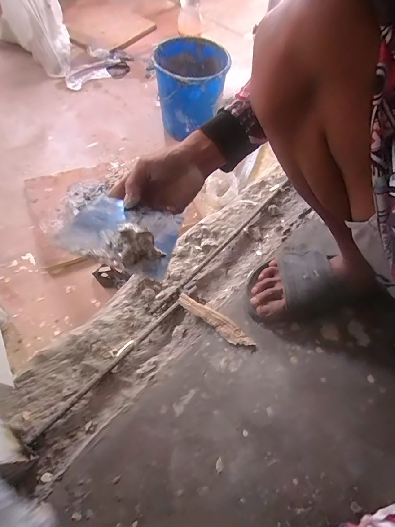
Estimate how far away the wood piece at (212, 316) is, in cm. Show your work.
Edge pixels: (181, 293), (251, 346)
Physical size ≈ 15.1 cm
Size in pixels = √((251 - 181)² + (346 - 293)²) = 88 px
Focal length ≈ 310 px
Distance from the camera = focal length · physical size / size in pixels = 310 · 15.1 / 88 = 53.2 cm
